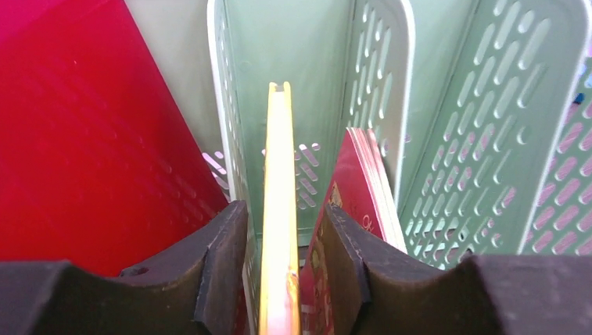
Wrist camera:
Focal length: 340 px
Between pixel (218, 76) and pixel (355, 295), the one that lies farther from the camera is pixel (218, 76).
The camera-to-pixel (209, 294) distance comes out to 8.2 cm.
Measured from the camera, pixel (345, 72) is 22.7 cm away.
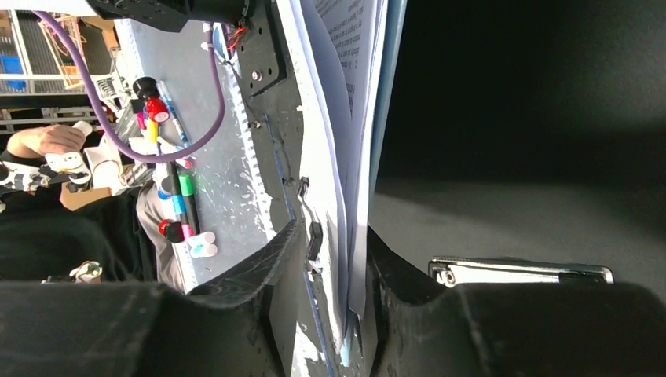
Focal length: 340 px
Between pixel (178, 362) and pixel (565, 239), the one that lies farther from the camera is pixel (565, 239).
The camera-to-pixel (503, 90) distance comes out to 16.5 cm.
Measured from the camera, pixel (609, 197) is 14.1 cm away.
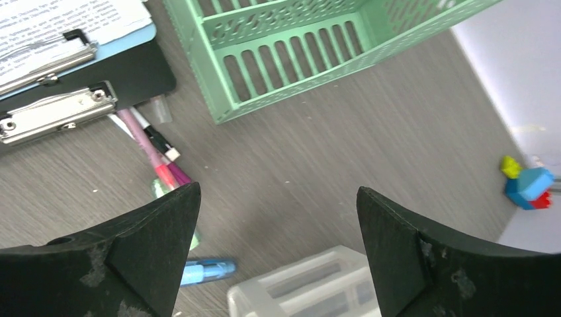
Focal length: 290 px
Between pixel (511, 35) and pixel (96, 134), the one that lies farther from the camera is pixel (511, 35).
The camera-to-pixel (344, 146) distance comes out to 40.6 cm.
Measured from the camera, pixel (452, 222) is 48.6 cm away.
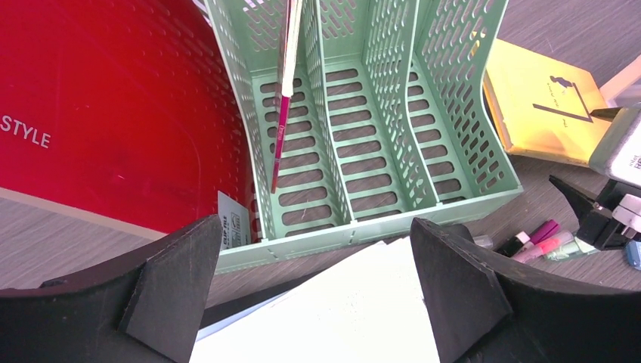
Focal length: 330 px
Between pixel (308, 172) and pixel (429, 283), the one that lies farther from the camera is pixel (308, 172).
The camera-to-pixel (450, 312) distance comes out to 10.4 cm.
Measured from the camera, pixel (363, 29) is 41.4 cm away.
